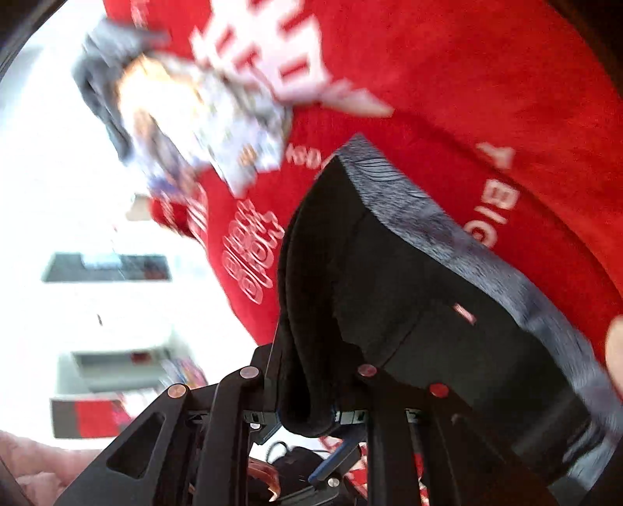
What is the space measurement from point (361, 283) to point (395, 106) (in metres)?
0.231

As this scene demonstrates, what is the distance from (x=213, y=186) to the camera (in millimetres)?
648

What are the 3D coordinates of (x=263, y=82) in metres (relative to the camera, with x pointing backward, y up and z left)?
(-0.331, 0.325, 0.076)

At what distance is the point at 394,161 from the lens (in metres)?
0.289

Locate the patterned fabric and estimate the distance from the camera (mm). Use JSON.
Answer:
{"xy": [203, 129], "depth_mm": 439}

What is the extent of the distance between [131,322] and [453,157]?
436.8cm

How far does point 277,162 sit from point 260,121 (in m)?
0.095

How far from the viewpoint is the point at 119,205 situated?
2330 millimetres

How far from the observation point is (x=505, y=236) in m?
0.178

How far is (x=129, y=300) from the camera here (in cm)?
304.0

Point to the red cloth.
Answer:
(467, 78)

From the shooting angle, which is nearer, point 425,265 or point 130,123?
point 425,265

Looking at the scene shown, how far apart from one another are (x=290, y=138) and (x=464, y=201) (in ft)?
1.119

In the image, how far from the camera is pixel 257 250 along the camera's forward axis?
473 millimetres

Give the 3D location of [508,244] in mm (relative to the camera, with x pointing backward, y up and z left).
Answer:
(-175, 21, -202)

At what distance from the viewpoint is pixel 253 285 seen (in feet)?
1.601

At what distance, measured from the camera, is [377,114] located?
294 mm

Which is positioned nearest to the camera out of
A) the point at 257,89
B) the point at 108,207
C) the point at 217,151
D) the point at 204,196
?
the point at 257,89

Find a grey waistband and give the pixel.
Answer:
[428,218]

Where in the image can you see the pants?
(428, 292)

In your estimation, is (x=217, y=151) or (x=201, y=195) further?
(x=201, y=195)
